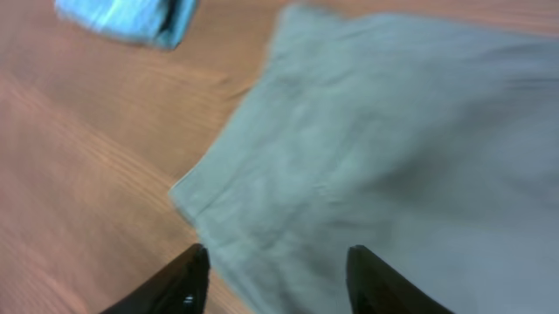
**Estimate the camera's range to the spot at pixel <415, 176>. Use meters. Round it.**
0.22 m

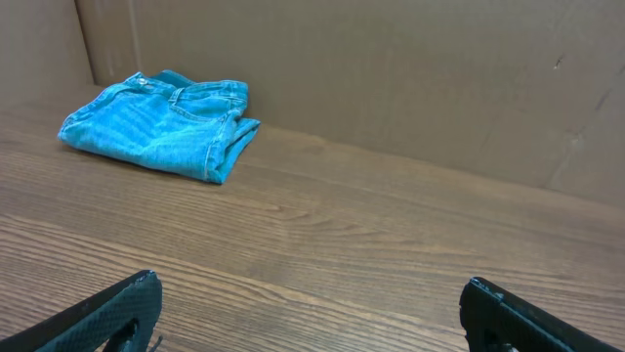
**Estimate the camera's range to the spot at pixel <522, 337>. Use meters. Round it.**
0.07 m

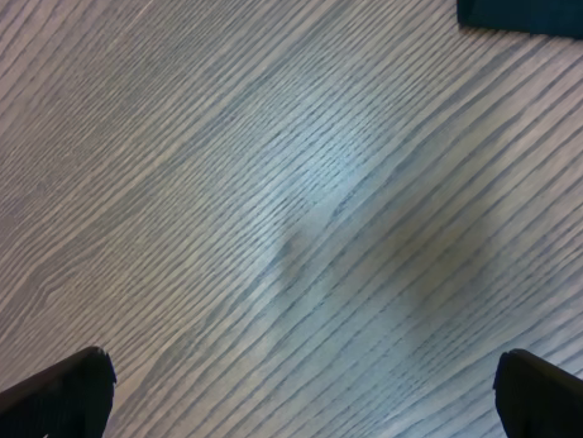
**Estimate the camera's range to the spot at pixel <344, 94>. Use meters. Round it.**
0.24 m

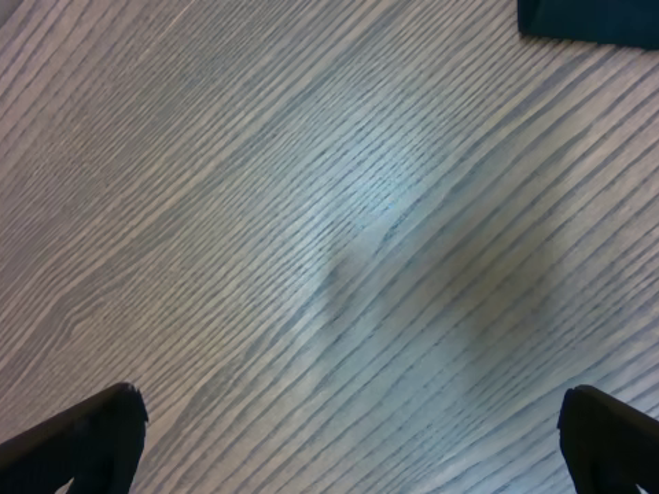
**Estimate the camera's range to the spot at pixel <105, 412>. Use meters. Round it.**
0.08 m

